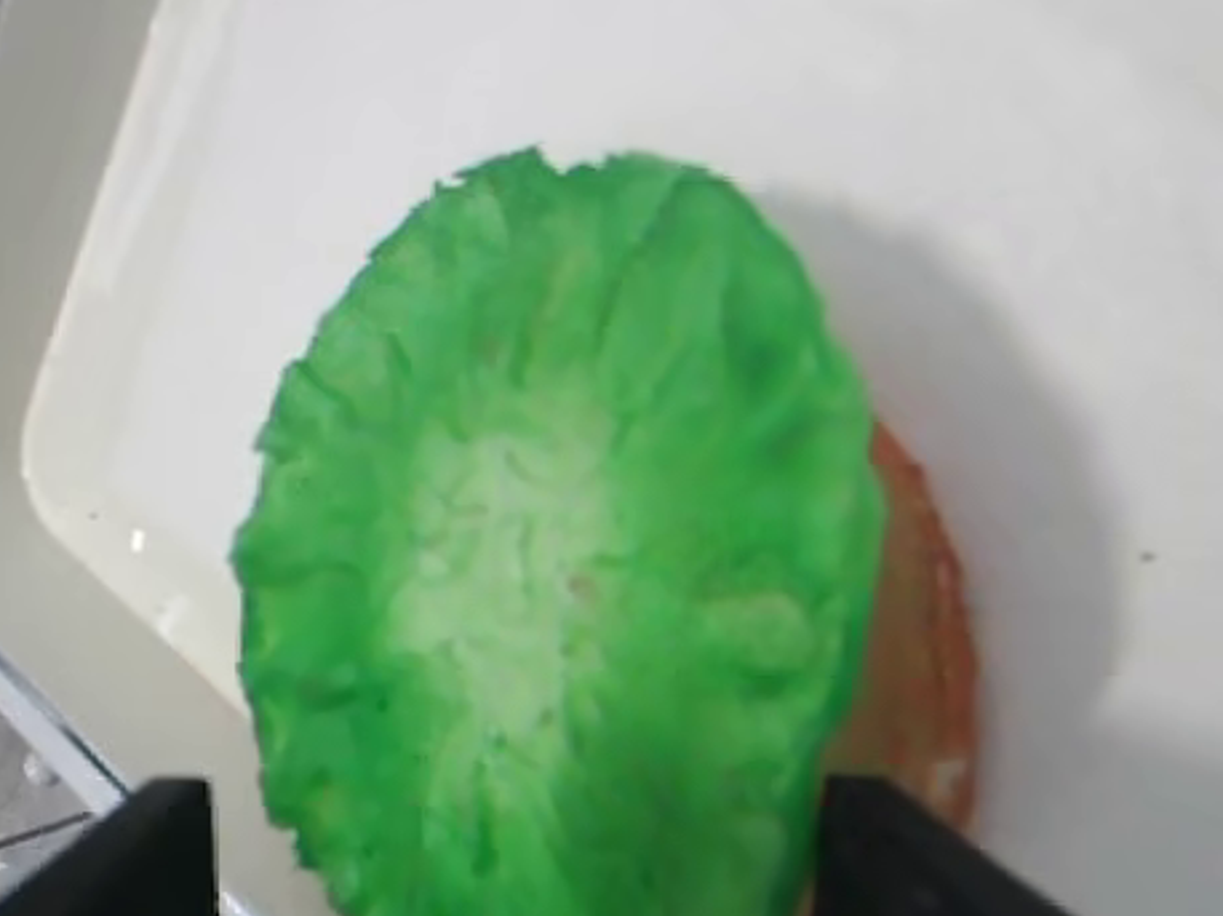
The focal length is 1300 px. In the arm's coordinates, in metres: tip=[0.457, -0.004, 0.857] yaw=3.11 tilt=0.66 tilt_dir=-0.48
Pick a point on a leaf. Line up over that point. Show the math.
Leaf: at (551, 610)
Where the gripper would land: (562, 840)
Gap right in the picture ≈ -0.003 m
Gap up in the picture ≈ 0.022 m
Picture right, in the arm's axes = (cos(yaw), sin(yaw)) = (cos(3.11), sin(3.11)) = (-1.000, 0.032)
Picture up, in the arm's axes = (-sin(yaw), cos(yaw)) = (-0.032, -1.000)
Move = gap right * picture right + gap up * picture up = -0.003 * (-1.000, 0.032) + 0.022 * (-0.032, -1.000) = (0.002, -0.022) m
New position = tip + move = (0.457, -0.004) + (0.002, -0.022) = (0.459, -0.026) m
Distance to move = sqrt(0.002^2 + (-0.022)^2) = 0.022 m
Lined up to begin with (within 0.02 m)? 0.022 >= 0.02, so no
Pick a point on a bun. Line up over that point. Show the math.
Bun: at (938, 666)
Where the gripper would land: (562, 840)
Gap right in the picture ≈ 0.021 m
Gap up in the picture ≈ 0.013 m
Picture right, in the arm's axes = (cos(yaw), sin(yaw)) = (cos(3.11), sin(3.11)) = (-1.000, 0.032)
Picture up, in the arm's axes = (-sin(yaw), cos(yaw)) = (-0.032, -1.000)
Move = gap right * picture right + gap up * picture up = 0.021 * (-1.000, 0.032) + 0.013 * (-0.032, -1.000) = (-0.021, -0.012) m
New position = tip + move = (0.457, -0.004) + (-0.021, -0.012) = (0.436, -0.016) m
Distance to move = sqrt((-0.021)^2 + (-0.012)^2) = 0.024 m
Lined up to begin with (within 0.02 m)? 0.024 >= 0.02, so no
